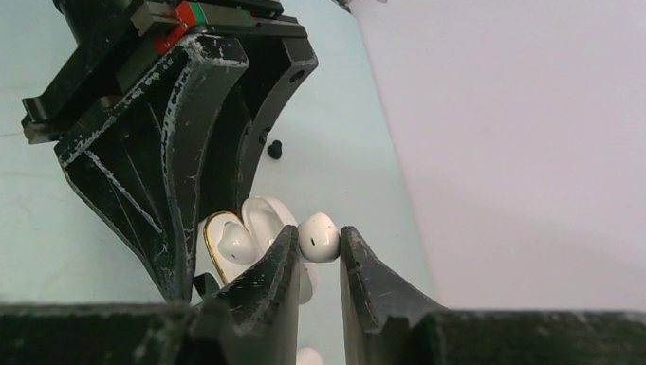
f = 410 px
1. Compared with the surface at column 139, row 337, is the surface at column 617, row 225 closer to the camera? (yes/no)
no
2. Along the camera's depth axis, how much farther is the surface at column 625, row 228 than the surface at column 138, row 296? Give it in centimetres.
25.3 cm
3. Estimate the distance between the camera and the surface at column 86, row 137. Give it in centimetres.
15.5 cm
